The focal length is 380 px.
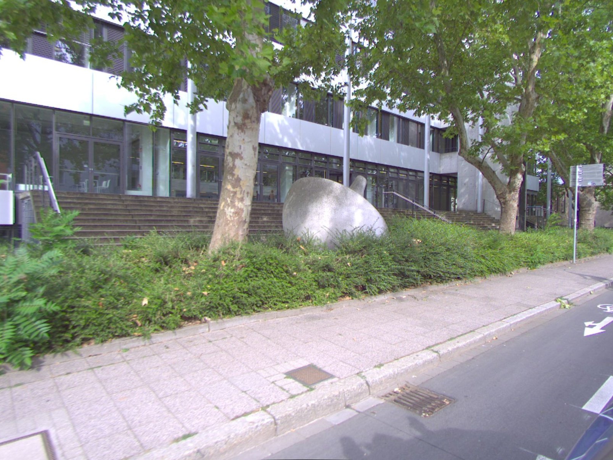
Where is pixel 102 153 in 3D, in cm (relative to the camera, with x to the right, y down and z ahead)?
(-1241, -447, 2302)

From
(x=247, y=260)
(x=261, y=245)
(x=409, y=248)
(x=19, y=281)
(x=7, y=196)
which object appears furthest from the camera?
(x=7, y=196)

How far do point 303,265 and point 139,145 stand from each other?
48.0 ft

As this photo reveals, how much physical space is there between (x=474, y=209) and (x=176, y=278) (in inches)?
1150

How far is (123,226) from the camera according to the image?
34.0 feet

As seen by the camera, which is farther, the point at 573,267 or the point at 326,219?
the point at 573,267

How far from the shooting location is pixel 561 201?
6106 cm

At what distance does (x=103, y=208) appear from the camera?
10933mm

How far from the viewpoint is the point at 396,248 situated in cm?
704

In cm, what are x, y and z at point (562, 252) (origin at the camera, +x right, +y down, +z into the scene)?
(897, 76, 1333)

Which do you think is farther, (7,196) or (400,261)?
(7,196)

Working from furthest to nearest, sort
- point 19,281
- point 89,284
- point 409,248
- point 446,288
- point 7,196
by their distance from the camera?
point 7,196 → point 446,288 → point 409,248 → point 89,284 → point 19,281

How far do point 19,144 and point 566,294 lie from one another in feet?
81.8

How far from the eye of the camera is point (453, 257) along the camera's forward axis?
324 inches

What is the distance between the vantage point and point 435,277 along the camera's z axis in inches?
327

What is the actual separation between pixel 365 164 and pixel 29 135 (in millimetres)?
19982

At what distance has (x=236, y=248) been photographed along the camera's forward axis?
532 cm

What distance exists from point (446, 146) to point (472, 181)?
530cm

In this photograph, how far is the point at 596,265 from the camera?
12794 millimetres

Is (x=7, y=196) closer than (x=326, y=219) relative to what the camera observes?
No

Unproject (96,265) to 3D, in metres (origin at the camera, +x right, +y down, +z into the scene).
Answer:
(-2.31, 0.37, 4.20)

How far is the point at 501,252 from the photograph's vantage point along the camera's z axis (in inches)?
390

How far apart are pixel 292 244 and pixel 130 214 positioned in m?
7.01
